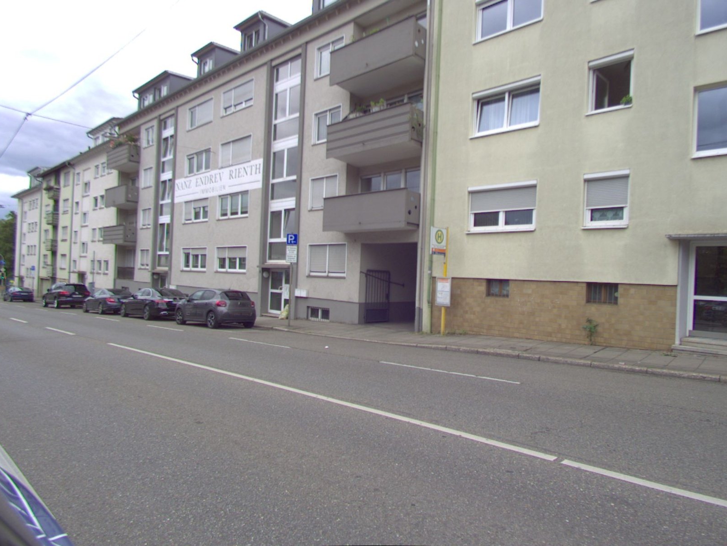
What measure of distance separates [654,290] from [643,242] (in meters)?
1.13

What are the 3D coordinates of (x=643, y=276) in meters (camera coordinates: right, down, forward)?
(6.69, 0.08, 10.58)

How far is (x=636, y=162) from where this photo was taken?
10.8 metres

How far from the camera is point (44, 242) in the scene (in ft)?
168

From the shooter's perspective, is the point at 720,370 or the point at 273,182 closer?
the point at 720,370

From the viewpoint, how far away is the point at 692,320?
402 inches

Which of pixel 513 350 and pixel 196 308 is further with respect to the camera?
pixel 196 308

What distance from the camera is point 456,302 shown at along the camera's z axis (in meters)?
14.2

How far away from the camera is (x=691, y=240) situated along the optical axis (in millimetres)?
10200

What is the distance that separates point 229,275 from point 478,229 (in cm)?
1463

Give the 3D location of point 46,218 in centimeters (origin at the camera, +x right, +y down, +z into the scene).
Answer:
(-3274, -545, 4820)

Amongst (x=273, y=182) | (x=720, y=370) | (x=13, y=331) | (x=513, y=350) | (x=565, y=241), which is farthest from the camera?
(x=273, y=182)

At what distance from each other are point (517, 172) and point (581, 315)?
4294mm

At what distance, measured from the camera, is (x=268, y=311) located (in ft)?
71.9

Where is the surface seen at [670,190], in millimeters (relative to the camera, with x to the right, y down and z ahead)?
(7136, -1864, 10262)

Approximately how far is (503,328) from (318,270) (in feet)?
28.5

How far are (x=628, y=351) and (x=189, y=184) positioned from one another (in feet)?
81.2

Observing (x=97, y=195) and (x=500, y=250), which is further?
(x=97, y=195)

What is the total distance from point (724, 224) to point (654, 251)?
1.41 m

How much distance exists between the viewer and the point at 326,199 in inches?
743

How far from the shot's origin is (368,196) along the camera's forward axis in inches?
617

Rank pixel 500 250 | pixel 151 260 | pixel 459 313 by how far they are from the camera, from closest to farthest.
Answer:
1. pixel 500 250
2. pixel 459 313
3. pixel 151 260

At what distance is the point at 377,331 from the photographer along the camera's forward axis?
52.5 feet
